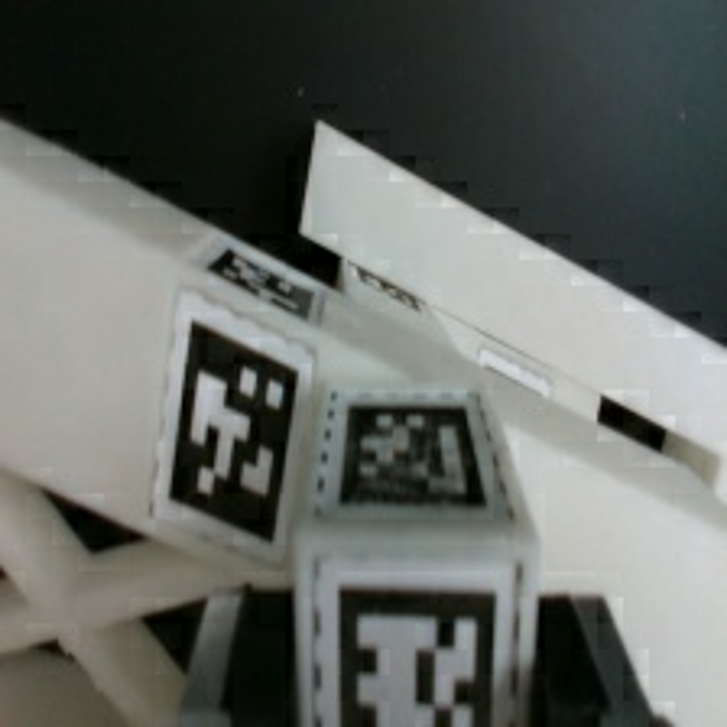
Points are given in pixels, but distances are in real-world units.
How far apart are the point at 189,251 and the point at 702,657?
0.405 feet

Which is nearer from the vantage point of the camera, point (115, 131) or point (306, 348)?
point (306, 348)

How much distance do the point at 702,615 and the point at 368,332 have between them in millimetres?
82

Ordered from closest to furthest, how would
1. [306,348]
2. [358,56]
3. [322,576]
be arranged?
[322,576] < [306,348] < [358,56]

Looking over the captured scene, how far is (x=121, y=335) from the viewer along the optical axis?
4.14 inches

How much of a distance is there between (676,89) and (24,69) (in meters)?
0.233

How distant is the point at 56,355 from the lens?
0.345ft

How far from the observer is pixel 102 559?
129 mm

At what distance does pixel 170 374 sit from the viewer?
106mm

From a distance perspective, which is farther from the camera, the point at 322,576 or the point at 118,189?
the point at 118,189

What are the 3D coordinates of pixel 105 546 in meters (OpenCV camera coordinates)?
(-0.104, 0.042, 0.203)

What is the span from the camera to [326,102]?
0.184 metres

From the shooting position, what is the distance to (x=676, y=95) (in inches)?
7.42

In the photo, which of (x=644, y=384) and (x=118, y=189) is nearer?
(x=118, y=189)

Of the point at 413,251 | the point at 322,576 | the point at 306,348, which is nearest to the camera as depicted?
the point at 322,576

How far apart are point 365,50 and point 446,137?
1.34 inches

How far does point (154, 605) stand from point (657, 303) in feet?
0.609

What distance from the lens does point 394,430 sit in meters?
0.085

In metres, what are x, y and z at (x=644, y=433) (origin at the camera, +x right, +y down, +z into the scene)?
(0.104, 0.016, 0.195)

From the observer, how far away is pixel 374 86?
18.4 cm

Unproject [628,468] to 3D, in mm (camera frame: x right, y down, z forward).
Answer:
(58, 14, 116)

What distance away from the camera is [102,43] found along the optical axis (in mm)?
178

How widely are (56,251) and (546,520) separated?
10.5 centimetres
